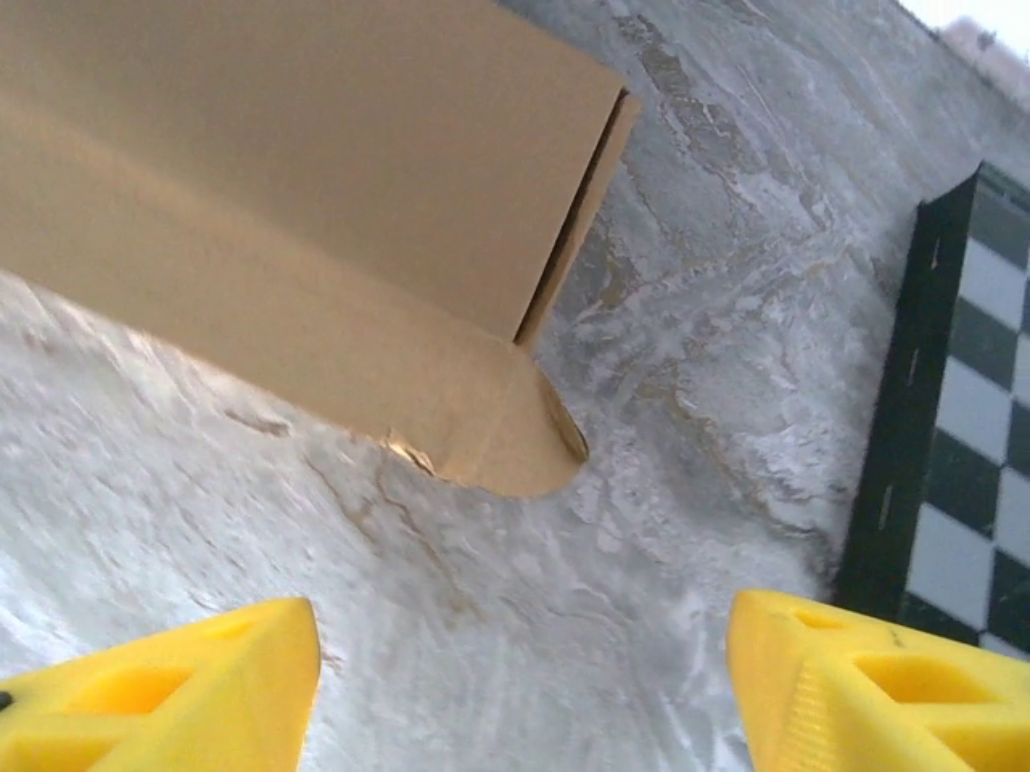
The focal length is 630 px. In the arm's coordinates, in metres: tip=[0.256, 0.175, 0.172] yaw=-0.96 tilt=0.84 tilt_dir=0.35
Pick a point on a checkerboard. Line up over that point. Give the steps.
Checkerboard: pixel (935, 562)
Spot straight below the gripper: (407, 626)
Offset right in the picture ~ 0.215 m
Offset up in the picture ~ 0.021 m
Picture right, in the arm's axes = (cos(yaw), sin(yaw)) = (cos(-0.96), sin(-0.96)) = (0.574, -0.819)
Picture up, in the arm's axes = (-sin(yaw), cos(yaw)) = (0.819, 0.574)
Move = offset right * picture right + offset up * picture up = 0.215 * (0.574, -0.819) + 0.021 * (0.819, 0.574) = (0.141, -0.164) m
Target = tip + move = (0.256, 0.175) + (0.141, -0.164) = (0.397, 0.011) m
Length of the move = sqrt(0.141**2 + (-0.164)**2) = 0.216 m
Lined up before the move (within 0.02 m)? 0.216 >= 0.02, so no
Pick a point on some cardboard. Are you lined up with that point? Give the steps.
Cardboard: pixel (338, 197)
Spot straight below the gripper: (407, 626)
Offset right in the picture ~ -0.036 m
Offset up in the picture ~ 0.125 m
Picture right, in the arm's axes = (cos(yaw), sin(yaw)) = (cos(-0.96), sin(-0.96)) = (0.574, -0.819)
Picture up, in the arm's axes = (-sin(yaw), cos(yaw)) = (0.819, 0.574)
Move = offset right * picture right + offset up * picture up = -0.036 * (0.574, -0.819) + 0.125 * (0.819, 0.574) = (0.082, 0.101) m
Target = tip + move = (0.256, 0.175) + (0.082, 0.101) = (0.338, 0.276) m
Length of the move = sqrt(0.082**2 + 0.101**2) = 0.130 m
Lined up (within 0.02 m)? 0.130 >= 0.02, so no
